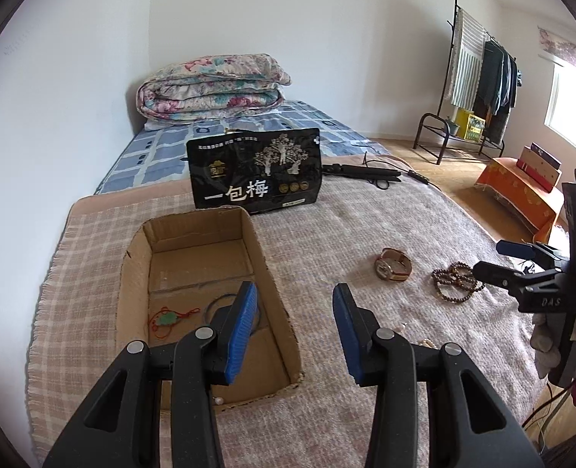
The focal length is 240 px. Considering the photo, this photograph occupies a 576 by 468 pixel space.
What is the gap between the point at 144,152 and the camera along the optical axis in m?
0.717

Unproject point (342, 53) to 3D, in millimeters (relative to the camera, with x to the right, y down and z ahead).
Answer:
(399, -1342, 1343)

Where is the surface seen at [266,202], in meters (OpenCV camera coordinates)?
(-0.040, -0.057, 0.422)

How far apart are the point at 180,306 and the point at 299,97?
5.449 feet

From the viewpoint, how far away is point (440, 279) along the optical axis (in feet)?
1.036

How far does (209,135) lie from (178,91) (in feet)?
1.064

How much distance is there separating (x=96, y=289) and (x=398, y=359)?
39.5cm

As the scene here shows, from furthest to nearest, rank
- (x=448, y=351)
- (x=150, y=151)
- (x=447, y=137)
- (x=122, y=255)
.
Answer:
(x=447, y=137), (x=150, y=151), (x=122, y=255), (x=448, y=351)

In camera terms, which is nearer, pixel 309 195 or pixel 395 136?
pixel 309 195

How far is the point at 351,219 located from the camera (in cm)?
43.7

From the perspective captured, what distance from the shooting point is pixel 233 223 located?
0.352 metres

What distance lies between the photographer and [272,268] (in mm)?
340

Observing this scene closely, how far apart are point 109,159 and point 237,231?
2.215ft

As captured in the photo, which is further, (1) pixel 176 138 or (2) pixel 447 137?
(2) pixel 447 137

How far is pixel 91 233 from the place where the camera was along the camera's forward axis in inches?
14.09

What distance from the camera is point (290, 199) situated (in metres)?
0.438

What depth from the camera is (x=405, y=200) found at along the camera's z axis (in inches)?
19.93

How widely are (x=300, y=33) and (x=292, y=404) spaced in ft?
5.990

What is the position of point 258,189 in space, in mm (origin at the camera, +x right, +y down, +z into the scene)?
(-53, -78, 407)

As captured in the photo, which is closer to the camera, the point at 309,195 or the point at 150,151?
the point at 309,195

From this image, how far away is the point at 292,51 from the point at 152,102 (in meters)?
1.019

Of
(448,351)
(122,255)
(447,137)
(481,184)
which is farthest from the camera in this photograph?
(447,137)

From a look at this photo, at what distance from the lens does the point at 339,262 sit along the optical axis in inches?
13.96
